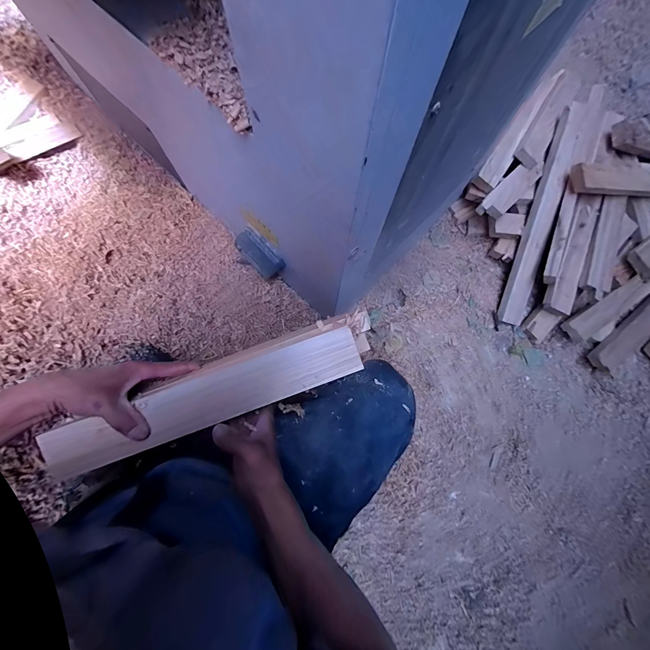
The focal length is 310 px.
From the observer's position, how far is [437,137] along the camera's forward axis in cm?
34.0

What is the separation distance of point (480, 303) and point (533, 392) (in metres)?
0.278

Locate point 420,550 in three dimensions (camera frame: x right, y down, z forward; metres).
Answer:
(0.225, 0.532, 0.728)

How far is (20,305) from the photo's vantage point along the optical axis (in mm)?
671

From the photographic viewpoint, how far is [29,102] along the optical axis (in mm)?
864

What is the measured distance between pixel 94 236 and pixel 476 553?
1.191 m

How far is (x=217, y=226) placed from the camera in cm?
79.4

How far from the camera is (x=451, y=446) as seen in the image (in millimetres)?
801

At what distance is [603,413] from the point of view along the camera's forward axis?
820 millimetres

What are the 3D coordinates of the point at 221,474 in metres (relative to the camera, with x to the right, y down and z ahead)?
(-0.153, 0.221, 0.455)

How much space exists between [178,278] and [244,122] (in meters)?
0.529

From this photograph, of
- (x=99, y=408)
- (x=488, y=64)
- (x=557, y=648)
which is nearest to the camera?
(x=488, y=64)

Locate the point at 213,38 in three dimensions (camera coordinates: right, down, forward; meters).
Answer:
(-0.125, -0.322, 0.347)

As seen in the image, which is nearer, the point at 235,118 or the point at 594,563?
the point at 235,118

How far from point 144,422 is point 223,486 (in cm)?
15.2

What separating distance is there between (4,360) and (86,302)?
17.7cm

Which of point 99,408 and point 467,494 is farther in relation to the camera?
point 467,494

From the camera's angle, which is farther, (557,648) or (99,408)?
(557,648)

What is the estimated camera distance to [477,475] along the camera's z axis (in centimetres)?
78.3

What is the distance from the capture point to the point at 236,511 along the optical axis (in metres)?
0.406

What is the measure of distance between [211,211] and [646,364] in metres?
1.267

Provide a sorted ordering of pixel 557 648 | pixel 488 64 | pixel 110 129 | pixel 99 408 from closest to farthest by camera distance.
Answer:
pixel 488 64 → pixel 99 408 → pixel 557 648 → pixel 110 129

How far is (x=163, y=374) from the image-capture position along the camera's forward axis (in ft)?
1.361
